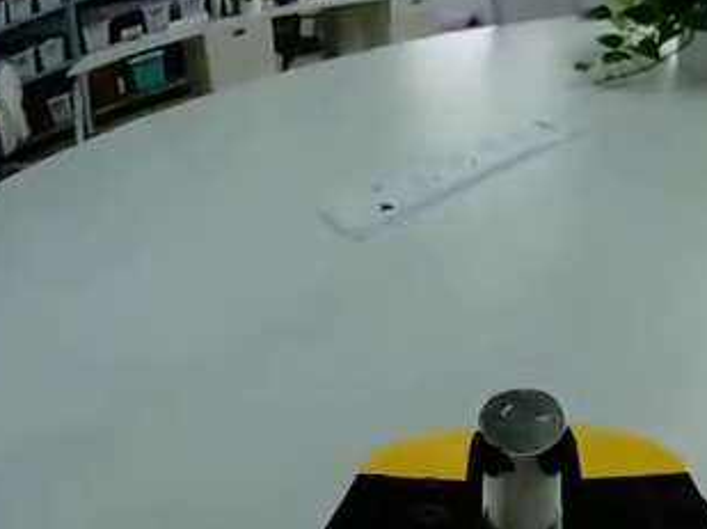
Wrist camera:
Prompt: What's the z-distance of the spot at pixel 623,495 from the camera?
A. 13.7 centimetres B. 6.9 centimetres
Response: B

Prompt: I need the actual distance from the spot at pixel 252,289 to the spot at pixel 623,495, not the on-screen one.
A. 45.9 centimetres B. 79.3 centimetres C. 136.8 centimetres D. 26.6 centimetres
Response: D

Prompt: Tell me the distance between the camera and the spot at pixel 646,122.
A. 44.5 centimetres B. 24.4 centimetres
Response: A

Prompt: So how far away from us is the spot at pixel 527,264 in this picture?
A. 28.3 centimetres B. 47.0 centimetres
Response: A

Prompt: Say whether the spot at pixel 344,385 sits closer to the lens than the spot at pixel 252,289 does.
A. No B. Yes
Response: B

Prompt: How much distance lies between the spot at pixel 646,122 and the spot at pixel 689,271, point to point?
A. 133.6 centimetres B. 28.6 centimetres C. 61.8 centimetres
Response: B

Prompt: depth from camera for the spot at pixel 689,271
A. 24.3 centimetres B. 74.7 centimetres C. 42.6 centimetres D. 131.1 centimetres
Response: A

